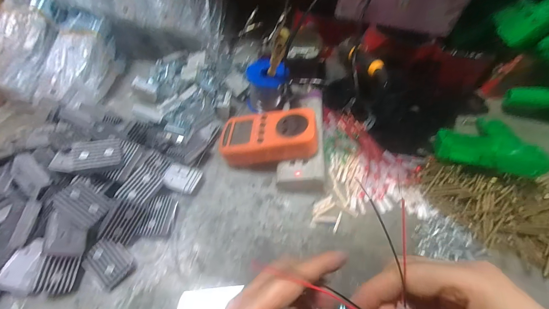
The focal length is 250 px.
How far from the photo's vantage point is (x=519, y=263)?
290 millimetres

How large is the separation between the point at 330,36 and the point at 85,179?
1.552ft

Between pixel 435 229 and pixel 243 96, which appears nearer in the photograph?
pixel 435 229

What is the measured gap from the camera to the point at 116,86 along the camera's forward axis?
44.9 cm

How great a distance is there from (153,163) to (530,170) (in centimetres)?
47.2

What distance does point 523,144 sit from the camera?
34.7 cm

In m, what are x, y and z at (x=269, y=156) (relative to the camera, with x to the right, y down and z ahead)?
(-0.006, 0.002, 0.326)

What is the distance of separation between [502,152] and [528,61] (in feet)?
0.633

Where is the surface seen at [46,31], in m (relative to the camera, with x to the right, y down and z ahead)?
(-0.352, -0.191, 0.392)

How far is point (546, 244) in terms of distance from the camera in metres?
0.300

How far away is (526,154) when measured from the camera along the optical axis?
1.087 feet

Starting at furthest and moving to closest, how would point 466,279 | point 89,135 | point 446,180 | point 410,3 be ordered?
point 410,3 > point 446,180 > point 89,135 > point 466,279

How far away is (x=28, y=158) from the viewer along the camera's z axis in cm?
28.5

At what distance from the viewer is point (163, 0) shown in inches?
15.64

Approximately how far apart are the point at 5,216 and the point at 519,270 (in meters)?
0.561

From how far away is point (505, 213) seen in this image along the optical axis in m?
0.319

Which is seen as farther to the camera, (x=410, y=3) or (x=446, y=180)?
(x=410, y=3)

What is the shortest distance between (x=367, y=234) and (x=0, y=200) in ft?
1.360

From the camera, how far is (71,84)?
1.223 ft

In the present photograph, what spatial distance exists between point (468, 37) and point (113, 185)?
631mm

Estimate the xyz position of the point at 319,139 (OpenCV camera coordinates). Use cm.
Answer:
(6.1, -2.0, 34.6)

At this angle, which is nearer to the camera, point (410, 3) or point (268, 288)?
point (268, 288)

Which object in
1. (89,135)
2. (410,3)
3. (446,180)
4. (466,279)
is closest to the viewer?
(466,279)
